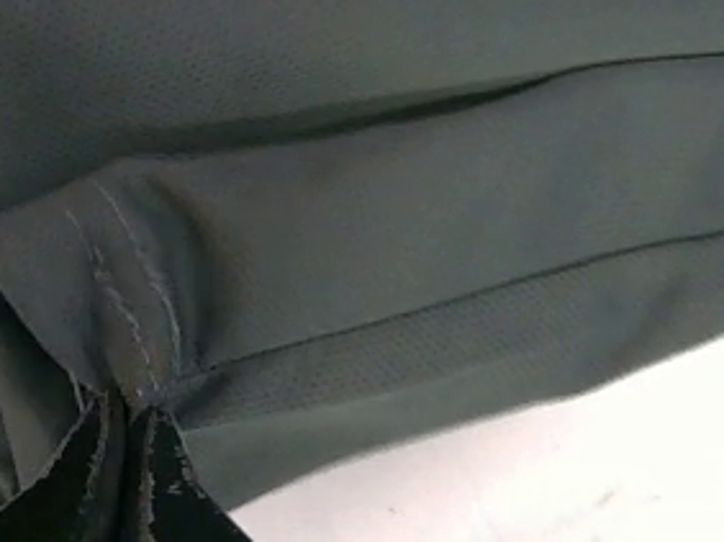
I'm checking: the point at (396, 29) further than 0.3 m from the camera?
no
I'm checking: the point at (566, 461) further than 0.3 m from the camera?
no
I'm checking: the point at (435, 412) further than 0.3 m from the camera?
no
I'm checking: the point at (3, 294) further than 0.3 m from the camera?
no
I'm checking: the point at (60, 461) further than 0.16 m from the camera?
no
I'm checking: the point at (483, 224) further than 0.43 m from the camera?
no
